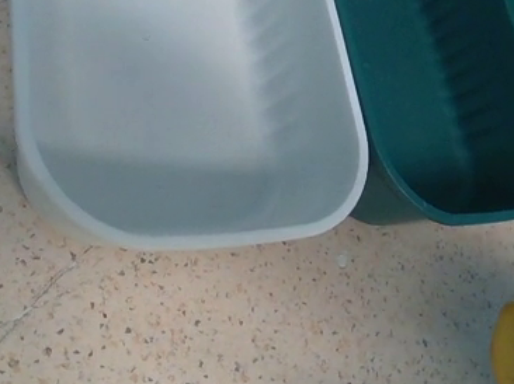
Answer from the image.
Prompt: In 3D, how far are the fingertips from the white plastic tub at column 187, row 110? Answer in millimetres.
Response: about 211 millimetres

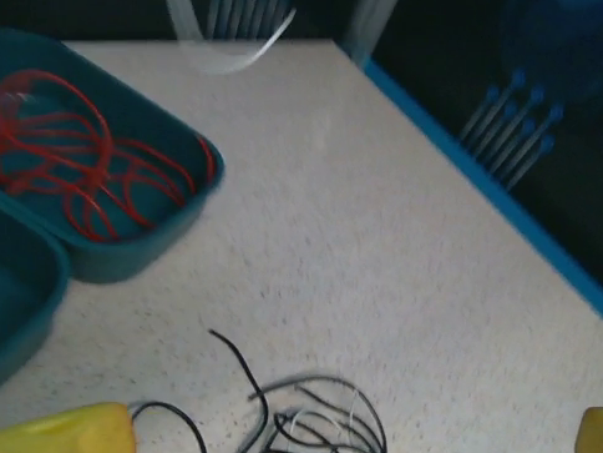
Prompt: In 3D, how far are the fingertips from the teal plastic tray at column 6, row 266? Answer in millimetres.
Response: about 349 millimetres

